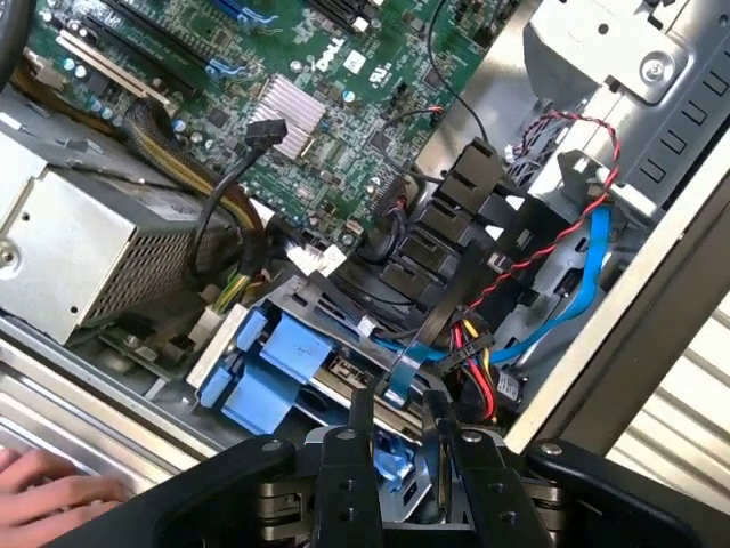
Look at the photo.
How far is pixel (x=30, y=475) located from pixel (x=708, y=220)?
(A) 915 mm
(B) 470 mm
Answer:
B
How much distance separates the camera from pixel (x=445, y=145)?
(A) 340 mm
(B) 155 mm
(C) 71 mm
Answer:
A
Which has the lower depth value, pixel (x=286, y=230) or pixel (x=30, y=475)?
(A) pixel (x=30, y=475)
(B) pixel (x=286, y=230)
Answer:
B
Compute the norm of the vector from pixel (x=286, y=230) to pixel (x=445, y=145).
(A) 142 mm
(B) 273 mm
(C) 524 mm
Answer:
A
How far away does pixel (x=253, y=41) sit from the point where this was shot?
(A) 53 mm
(B) 175 mm
(C) 321 mm
(D) 96 mm
Answer:
C
What depth would a depth sensor at the camera report for pixel (x=708, y=220)?
(A) 71 mm
(B) 187 mm
(C) 116 mm
Answer:
B
From the camera's viewpoint, is pixel (x=565, y=262) closer in than pixel (x=84, y=179)?
(A) No
(B) Yes
Answer:
A
How far apart, point to point, are pixel (x=253, y=41) and pixel (x=565, y=262)?
(A) 261 mm
(B) 416 mm
(C) 664 mm
Answer:
A
